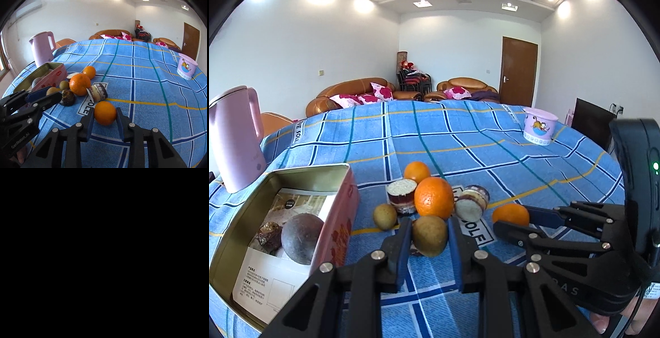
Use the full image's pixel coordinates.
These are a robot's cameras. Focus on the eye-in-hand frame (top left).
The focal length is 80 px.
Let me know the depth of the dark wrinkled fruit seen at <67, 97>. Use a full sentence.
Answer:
Along the camera's viewing axis, the dark wrinkled fruit seen at <67, 97> is 5.7 inches out.
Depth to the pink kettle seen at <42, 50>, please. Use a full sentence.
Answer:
The range from the camera to the pink kettle seen at <42, 50> is 12.5 inches.
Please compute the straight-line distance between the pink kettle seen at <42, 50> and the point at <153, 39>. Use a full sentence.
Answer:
The distance of the pink kettle seen at <42, 50> from the point at <153, 39> is about 169.4 inches.
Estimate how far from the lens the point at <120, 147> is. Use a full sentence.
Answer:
The camera depth at the point at <120, 147> is 3.5 inches.
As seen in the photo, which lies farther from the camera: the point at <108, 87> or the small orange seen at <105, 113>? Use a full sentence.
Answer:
Of the point at <108, 87> and the small orange seen at <105, 113>, the one farther from the camera is the point at <108, 87>.
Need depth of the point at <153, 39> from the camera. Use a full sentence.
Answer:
Relative to the camera, the point at <153, 39> sits at a depth of 110.4 inches.
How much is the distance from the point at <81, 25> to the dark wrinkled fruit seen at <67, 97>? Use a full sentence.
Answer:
A straight line from the point at <81, 25> to the dark wrinkled fruit seen at <67, 97> would be 103.8 inches long.
